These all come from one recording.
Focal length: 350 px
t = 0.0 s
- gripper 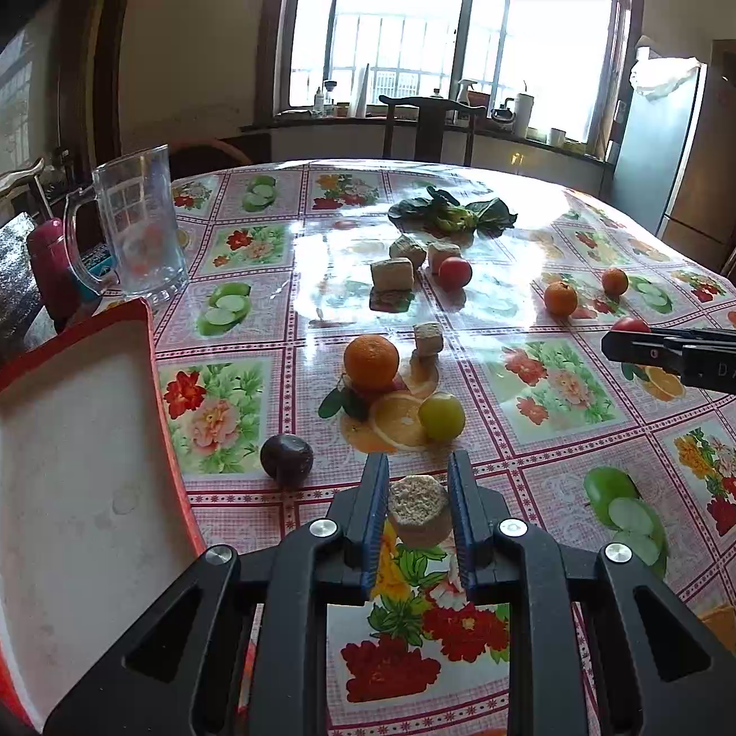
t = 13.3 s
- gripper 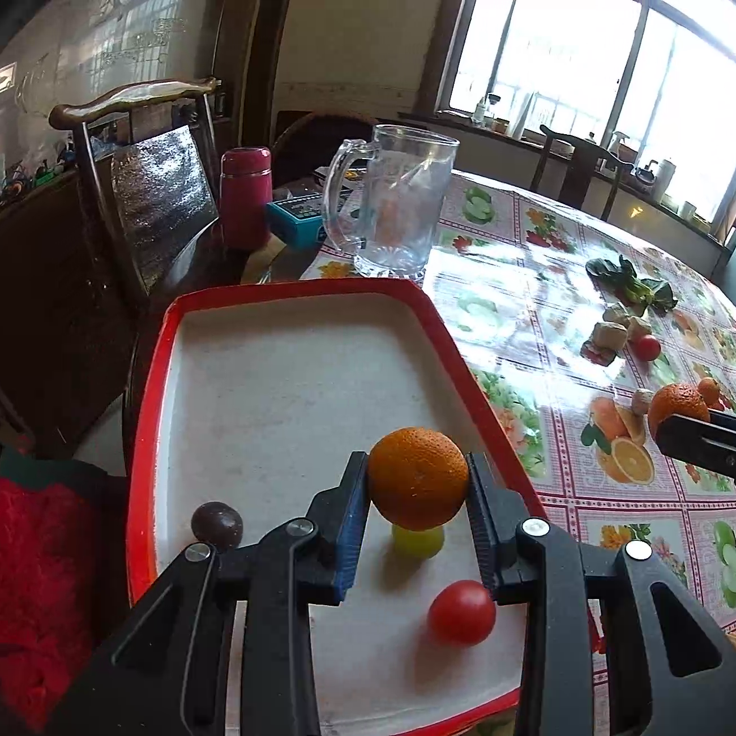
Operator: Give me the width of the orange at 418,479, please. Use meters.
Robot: Just about 0.031 m.
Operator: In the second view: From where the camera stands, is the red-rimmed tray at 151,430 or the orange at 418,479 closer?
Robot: The orange is nearer.
